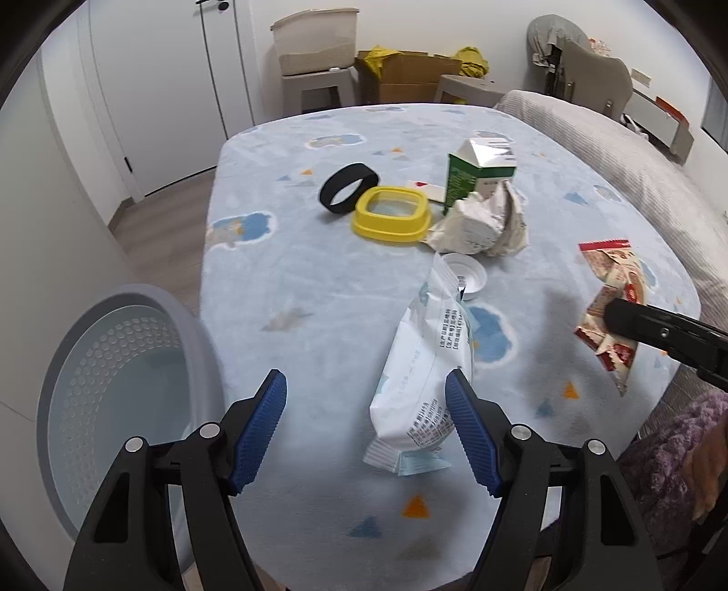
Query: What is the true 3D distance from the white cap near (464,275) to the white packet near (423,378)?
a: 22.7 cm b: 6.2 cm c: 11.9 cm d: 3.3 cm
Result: c
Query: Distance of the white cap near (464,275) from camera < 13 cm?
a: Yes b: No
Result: b
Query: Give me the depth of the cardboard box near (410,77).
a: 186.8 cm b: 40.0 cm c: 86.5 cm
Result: c
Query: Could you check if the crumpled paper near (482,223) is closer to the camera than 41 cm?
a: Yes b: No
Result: a
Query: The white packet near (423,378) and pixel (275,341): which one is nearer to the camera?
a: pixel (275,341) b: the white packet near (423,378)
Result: b
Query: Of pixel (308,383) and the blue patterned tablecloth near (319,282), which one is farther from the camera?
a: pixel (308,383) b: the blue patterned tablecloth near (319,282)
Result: b
